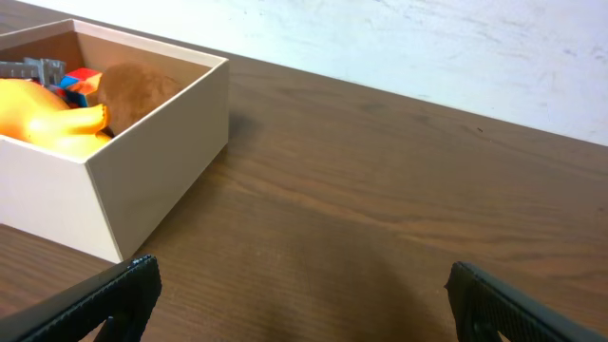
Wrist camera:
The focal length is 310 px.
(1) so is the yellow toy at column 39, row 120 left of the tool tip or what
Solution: yes
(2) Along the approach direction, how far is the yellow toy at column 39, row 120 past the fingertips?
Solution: The yellow toy at column 39, row 120: 0.141 metres.
